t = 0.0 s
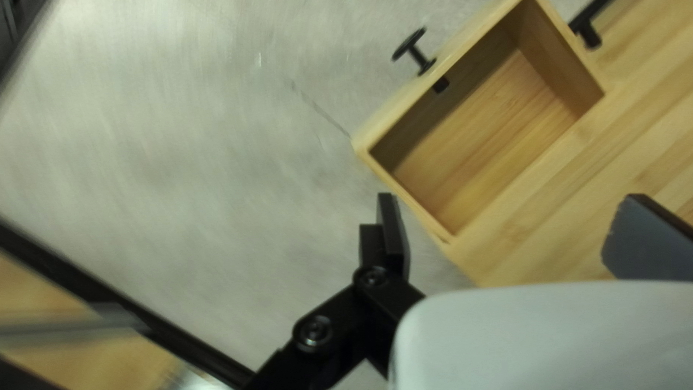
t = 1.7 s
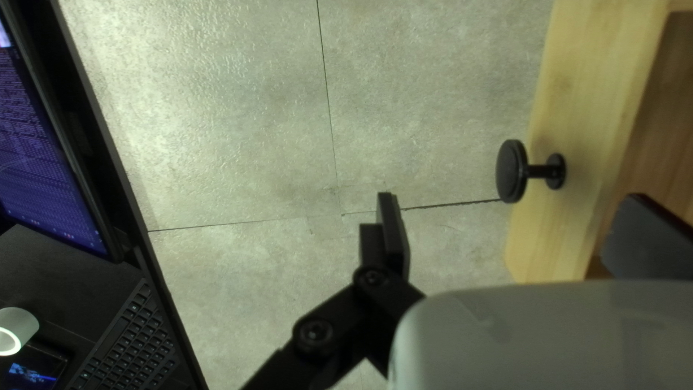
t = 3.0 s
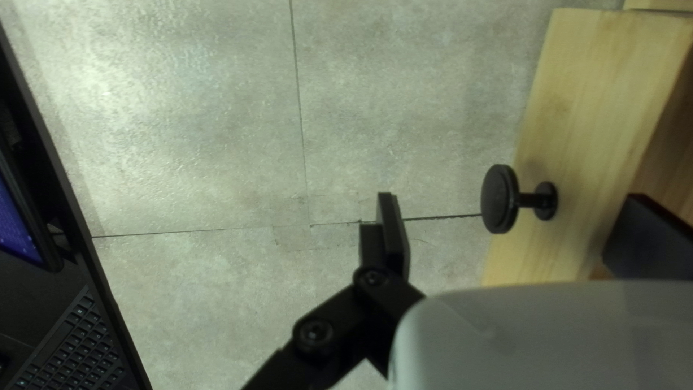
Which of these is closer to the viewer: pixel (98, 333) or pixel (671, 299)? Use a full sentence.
Checking pixel (98, 333) against pixel (671, 299), the one with less depth is pixel (671, 299).
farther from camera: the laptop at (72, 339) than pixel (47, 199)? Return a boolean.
True
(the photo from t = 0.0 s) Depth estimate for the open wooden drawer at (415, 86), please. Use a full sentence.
The range from the camera to the open wooden drawer at (415, 86) is 26.2cm.
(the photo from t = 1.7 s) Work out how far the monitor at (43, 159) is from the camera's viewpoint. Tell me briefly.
The depth of the monitor at (43, 159) is 30.5cm.
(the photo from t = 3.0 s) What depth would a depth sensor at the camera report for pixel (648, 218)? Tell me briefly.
The camera sees pixel (648, 218) at a depth of 13.4cm.
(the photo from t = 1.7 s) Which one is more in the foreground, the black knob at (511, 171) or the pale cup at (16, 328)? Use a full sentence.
Comparing the black knob at (511, 171) with the pale cup at (16, 328), the nearer to the camera is the black knob.
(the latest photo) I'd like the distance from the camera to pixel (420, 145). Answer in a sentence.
The distance from the camera to pixel (420, 145) comes out to 28.5cm.
